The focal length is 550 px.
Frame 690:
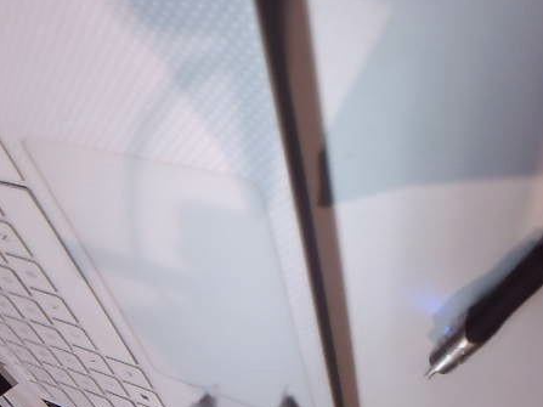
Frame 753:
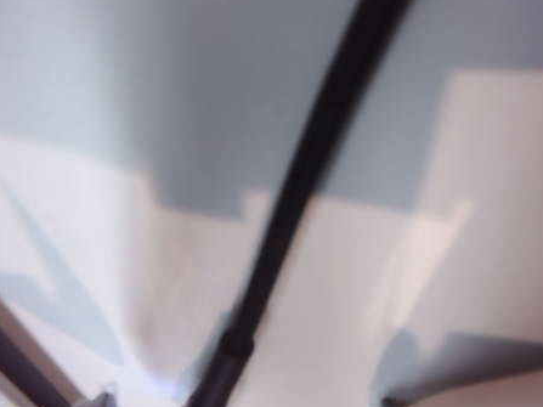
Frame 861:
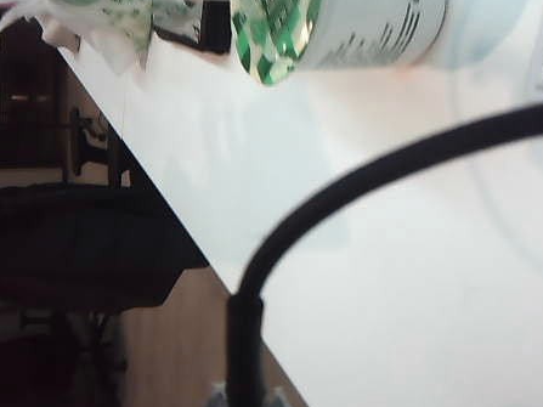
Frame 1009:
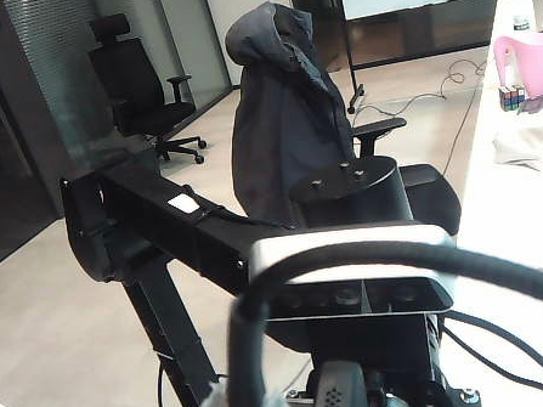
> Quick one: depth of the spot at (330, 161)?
1645 millimetres
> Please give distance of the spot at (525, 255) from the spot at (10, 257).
3485 millimetres
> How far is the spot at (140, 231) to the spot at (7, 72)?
3619 millimetres
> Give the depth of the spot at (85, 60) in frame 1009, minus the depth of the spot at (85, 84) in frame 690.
4066 millimetres
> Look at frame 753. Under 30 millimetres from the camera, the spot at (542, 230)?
no
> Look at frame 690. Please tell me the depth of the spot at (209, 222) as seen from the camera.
134 millimetres
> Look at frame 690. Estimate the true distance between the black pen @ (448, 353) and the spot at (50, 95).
106 millimetres
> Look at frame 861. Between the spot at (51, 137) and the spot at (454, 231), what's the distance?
5140 millimetres
